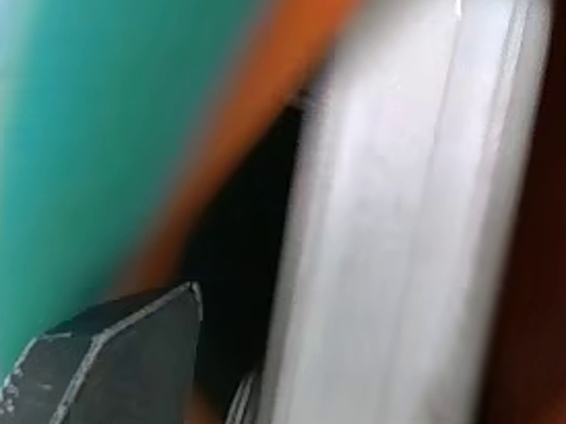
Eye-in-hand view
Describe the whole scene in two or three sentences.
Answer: This is a blurry close-up in which a long whitish or silvery object runs from top to bottom, right of centre. A smooth teal surface with an orange band beside it fills the upper left, and a dark grey, angular piece with worn edges, probably part of the gripper, is at the lower left. The gap in the middle is black, and the right edge is dark reddish brown.
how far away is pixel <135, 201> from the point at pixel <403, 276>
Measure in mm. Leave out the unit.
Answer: 31
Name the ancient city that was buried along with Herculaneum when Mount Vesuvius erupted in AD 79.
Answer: The city was Pompeii.
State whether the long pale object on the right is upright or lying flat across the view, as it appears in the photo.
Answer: Roughly upright, leaning slightly
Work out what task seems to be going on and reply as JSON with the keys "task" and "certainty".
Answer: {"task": "possibly reaching for or handling an object at very close range", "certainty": "low"}
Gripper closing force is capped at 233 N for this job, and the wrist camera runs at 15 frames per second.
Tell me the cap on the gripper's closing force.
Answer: The gripper's closing force is capped at 233 N.
